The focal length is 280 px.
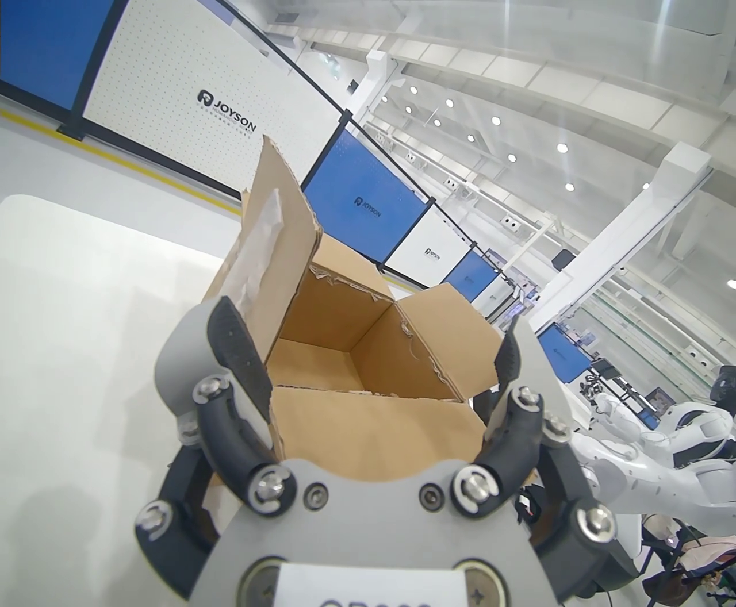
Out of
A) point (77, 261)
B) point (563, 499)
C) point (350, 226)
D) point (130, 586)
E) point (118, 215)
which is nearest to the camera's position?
point (563, 499)

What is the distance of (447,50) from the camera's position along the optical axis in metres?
5.430

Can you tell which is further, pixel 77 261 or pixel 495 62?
pixel 495 62

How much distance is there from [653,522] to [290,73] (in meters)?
3.946

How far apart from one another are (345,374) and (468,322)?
24.5 centimetres

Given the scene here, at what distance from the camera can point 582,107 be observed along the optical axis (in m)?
4.251

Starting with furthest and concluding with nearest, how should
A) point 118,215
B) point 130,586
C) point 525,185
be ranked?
point 525,185 → point 118,215 → point 130,586

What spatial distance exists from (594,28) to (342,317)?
19.997ft

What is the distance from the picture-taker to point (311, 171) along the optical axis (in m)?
2.469

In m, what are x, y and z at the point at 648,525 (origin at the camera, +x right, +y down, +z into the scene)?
(1.796, 1.460, 1.567)

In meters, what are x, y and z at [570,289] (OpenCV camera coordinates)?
(3.546, -0.270, 4.887)

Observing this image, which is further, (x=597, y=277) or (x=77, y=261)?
(x=597, y=277)

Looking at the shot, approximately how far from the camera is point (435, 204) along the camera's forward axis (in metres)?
3.472

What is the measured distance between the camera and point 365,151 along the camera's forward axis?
8.416 feet

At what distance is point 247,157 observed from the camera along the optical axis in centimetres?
213.5

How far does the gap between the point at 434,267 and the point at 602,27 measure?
4.311 meters

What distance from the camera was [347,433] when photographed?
0.198m

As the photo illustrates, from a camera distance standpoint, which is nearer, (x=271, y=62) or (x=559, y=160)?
(x=271, y=62)

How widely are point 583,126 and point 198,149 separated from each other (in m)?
6.117

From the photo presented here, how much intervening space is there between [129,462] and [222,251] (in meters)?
1.751

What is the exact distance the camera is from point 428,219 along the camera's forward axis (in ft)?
11.734

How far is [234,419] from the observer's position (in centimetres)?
7.5

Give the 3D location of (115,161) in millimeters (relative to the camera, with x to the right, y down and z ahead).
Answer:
(-1655, -909, 1635)
